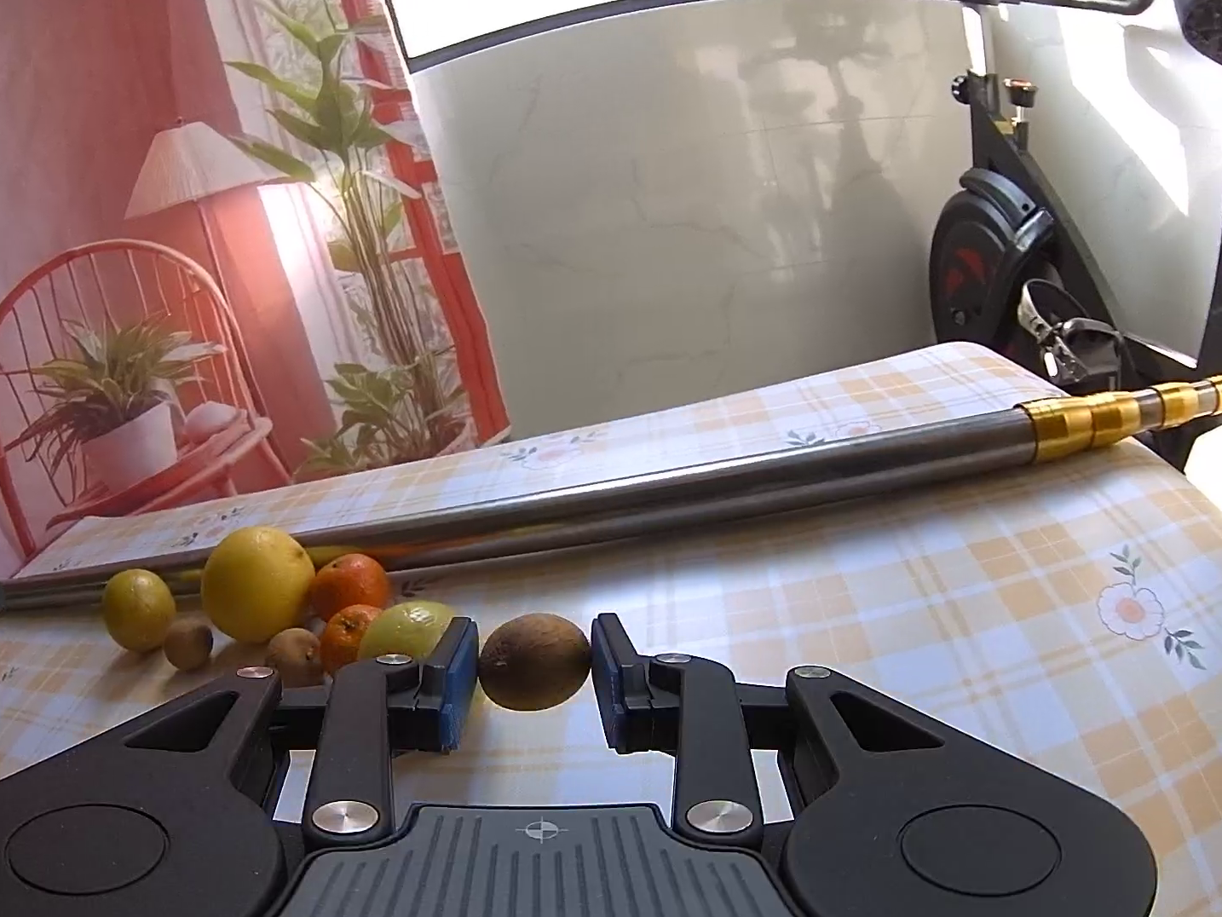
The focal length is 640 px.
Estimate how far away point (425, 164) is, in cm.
108.9
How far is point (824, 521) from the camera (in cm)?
25.9
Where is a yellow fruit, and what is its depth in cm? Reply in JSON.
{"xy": [257, 576], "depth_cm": 27.4}
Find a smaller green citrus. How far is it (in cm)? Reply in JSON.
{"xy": [414, 625], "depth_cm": 20.5}
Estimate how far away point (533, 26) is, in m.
1.138
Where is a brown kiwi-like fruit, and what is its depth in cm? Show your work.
Position in the image: (532, 660)
Opposite edges: (534, 613), (534, 710)
Size in pixels = 710 - 613 = 97 px
True size: about 2.1 cm
Depth = focal length * true size / size in pixels = 640 * 2.1 / 97 = 13.9 cm
